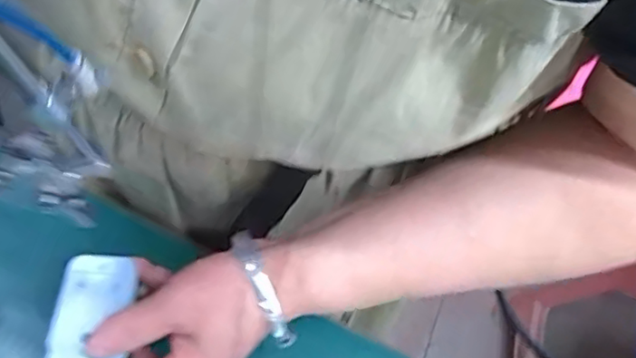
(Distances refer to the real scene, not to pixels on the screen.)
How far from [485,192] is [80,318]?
22.0 centimetres

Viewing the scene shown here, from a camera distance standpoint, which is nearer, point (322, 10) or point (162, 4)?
point (322, 10)

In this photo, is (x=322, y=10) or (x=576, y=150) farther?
(x=576, y=150)

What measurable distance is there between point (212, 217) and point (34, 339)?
6.61 inches

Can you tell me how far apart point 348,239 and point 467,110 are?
10.5cm

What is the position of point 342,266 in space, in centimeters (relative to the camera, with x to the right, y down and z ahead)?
(0.9, 4.2, 30.2)

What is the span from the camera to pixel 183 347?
0.305m

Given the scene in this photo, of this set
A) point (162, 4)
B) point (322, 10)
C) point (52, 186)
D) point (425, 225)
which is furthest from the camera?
point (425, 225)

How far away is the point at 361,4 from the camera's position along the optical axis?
184 mm

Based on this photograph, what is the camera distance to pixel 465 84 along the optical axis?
0.213 metres

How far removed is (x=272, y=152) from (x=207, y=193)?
0.392 feet

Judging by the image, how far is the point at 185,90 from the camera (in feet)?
0.772

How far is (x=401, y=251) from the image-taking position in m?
0.296

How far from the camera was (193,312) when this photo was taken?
299 millimetres

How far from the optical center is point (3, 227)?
1.347ft

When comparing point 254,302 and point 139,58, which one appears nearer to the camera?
point 139,58

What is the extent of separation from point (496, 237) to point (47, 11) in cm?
22.3

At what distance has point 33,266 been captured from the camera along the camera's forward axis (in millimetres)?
423

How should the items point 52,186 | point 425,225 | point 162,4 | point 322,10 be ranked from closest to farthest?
point 322,10
point 162,4
point 52,186
point 425,225

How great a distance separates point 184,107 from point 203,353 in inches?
5.16

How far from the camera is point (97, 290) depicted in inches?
12.85

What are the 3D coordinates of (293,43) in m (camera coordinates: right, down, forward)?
(-0.009, -0.045, 0.197)

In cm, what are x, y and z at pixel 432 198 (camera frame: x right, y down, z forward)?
(5.2, 0.8, 30.4)
